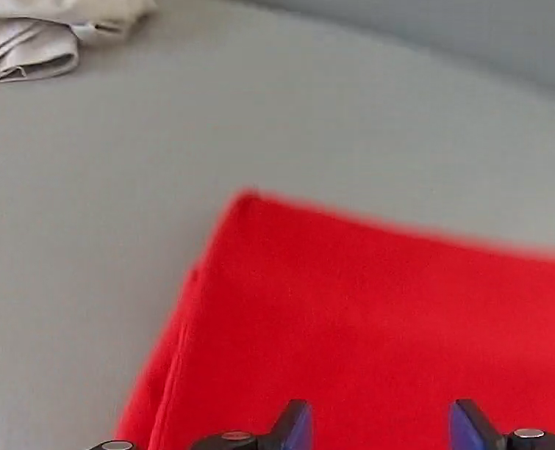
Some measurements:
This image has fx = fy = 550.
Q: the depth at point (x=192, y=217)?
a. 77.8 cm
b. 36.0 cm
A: b.
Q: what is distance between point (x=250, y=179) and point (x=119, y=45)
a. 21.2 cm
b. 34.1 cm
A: a.
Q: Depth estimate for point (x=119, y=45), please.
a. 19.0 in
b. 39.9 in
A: a.
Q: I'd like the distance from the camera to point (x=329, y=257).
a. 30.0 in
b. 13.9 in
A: b.
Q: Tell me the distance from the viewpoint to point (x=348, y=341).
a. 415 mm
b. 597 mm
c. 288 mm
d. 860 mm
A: c.
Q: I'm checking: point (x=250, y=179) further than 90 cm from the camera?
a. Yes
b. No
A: b.
